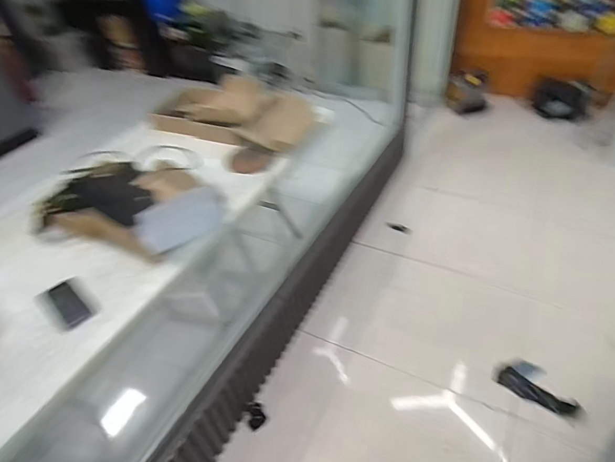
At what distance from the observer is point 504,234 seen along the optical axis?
2.12m

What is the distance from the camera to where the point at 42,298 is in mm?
965

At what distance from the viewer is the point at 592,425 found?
1.22 metres

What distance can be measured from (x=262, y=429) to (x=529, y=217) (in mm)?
1720

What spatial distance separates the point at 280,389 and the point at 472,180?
1769 millimetres

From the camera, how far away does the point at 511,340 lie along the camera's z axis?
5.694 feet

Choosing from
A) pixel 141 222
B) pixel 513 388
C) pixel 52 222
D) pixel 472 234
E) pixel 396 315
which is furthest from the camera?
pixel 472 234

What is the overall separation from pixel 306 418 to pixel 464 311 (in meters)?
0.91

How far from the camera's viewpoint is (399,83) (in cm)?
228.7

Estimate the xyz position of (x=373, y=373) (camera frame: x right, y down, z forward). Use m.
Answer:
(0.258, 0.553, 1.512)

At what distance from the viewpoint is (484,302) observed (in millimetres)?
1840

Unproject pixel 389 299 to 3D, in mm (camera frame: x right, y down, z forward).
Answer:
(385, 321, 1821)

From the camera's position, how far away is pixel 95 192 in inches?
49.31

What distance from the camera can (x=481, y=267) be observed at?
2.12m

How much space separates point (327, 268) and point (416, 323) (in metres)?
0.48

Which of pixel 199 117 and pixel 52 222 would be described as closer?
pixel 52 222

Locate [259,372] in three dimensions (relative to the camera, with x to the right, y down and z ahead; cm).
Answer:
(-18.2, 53.5, 147.1)

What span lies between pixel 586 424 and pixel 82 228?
1.64m

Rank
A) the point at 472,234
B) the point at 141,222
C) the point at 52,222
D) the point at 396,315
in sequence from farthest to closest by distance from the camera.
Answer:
the point at 472,234
the point at 396,315
the point at 52,222
the point at 141,222

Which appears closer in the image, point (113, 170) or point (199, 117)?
point (113, 170)

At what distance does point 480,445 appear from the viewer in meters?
1.29

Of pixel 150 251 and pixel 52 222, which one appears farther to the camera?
pixel 52 222

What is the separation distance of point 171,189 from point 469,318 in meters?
1.43
